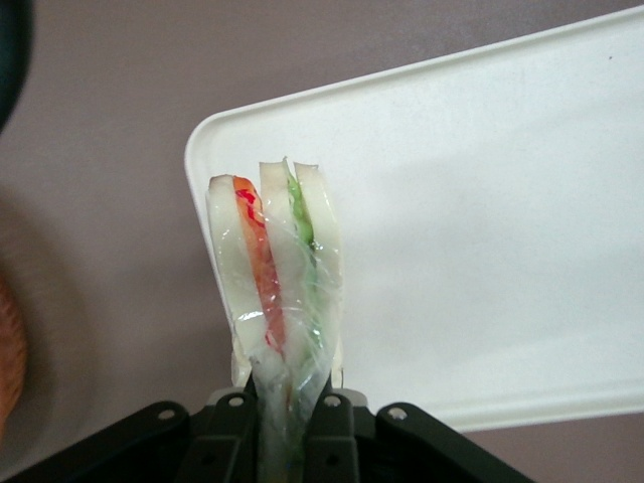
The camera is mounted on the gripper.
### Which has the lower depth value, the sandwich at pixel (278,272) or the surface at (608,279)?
The sandwich at pixel (278,272).

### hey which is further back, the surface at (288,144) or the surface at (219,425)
The surface at (288,144).

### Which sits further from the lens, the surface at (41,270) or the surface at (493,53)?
The surface at (41,270).

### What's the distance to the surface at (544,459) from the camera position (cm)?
Roughly 30.6 cm.

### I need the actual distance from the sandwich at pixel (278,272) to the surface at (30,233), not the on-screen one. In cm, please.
Roughly 28.0 cm.

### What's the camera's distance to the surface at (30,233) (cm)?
Roughly 31.1 cm.

